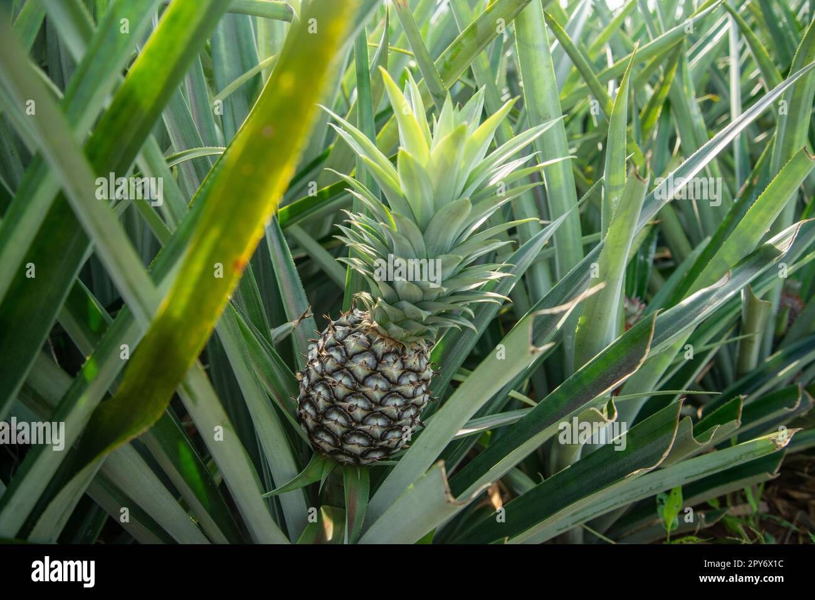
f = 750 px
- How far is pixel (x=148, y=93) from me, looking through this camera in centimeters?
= 47.7
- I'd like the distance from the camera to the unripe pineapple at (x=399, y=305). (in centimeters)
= 59.9
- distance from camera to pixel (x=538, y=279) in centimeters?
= 81.1
